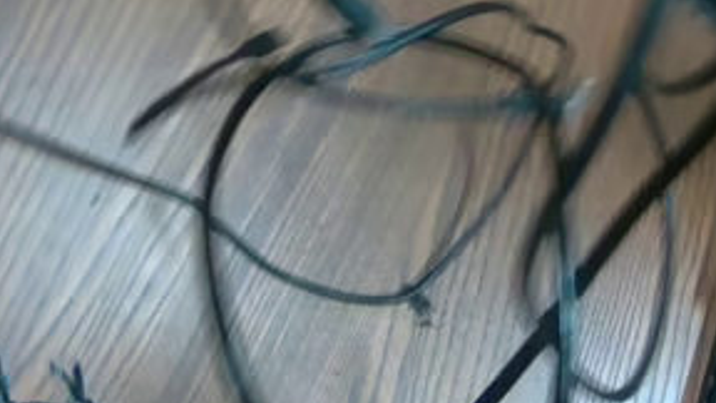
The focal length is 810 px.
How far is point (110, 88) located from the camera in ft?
1.518

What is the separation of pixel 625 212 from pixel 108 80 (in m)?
0.327

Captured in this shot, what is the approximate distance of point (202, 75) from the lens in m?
0.475

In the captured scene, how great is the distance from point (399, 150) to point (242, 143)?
94 millimetres

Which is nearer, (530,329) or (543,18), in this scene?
(530,329)

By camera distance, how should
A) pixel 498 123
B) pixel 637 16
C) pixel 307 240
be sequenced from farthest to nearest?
pixel 637 16 > pixel 498 123 > pixel 307 240

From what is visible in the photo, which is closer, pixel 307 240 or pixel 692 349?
pixel 307 240

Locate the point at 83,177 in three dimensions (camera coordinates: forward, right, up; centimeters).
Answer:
(45.3, -14.9, 1.4)

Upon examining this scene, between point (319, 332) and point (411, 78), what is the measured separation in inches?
6.40

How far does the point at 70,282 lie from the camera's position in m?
0.443

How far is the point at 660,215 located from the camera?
521 mm

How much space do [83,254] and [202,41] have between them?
5.43 inches

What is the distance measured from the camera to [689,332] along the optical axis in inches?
20.16

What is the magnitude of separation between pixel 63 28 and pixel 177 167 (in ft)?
0.340

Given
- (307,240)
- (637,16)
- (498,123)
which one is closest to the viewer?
(307,240)

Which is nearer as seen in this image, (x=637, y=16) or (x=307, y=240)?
(x=307, y=240)

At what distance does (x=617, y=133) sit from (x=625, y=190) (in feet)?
0.126

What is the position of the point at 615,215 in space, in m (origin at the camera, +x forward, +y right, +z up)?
(0.514, 0.166, -0.008)

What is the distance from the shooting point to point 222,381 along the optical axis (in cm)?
45.1

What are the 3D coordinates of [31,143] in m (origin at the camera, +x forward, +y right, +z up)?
(0.450, -0.177, 0.033)

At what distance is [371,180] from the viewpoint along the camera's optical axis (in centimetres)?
48.6

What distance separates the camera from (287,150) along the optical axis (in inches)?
18.82

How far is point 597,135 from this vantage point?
0.521 metres
